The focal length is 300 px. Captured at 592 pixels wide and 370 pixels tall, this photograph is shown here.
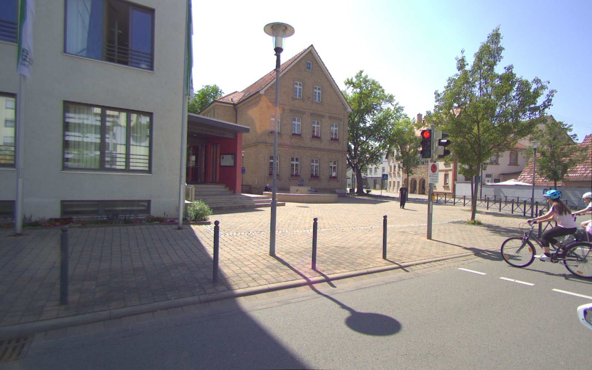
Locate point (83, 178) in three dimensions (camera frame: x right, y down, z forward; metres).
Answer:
(-6.41, -0.26, 9.08)

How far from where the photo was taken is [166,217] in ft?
31.4

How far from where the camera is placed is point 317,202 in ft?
64.7

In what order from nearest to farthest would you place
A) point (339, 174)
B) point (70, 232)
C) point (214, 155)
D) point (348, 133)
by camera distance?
point (70, 232)
point (214, 155)
point (339, 174)
point (348, 133)

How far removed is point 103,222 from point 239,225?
143 inches

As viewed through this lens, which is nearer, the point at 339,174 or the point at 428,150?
the point at 428,150

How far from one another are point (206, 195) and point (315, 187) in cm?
2063

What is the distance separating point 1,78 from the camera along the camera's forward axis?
26.4ft

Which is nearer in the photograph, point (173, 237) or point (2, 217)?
point (173, 237)

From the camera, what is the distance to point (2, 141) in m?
8.52

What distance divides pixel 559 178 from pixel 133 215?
133 feet

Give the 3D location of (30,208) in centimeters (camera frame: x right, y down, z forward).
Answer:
(-747, 58, 846)

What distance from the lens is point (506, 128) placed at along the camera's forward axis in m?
11.0

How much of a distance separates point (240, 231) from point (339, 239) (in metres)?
2.75

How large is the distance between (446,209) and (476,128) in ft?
22.8

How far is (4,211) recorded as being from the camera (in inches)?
345

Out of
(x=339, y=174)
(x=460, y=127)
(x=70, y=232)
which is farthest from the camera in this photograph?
(x=339, y=174)

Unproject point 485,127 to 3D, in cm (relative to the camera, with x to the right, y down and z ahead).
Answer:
(771, -235, 1251)

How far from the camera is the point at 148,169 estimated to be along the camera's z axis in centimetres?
1010

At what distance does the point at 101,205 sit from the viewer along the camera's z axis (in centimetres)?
951

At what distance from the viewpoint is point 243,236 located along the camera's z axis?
25.2 ft

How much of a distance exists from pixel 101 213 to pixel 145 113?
11.2 feet
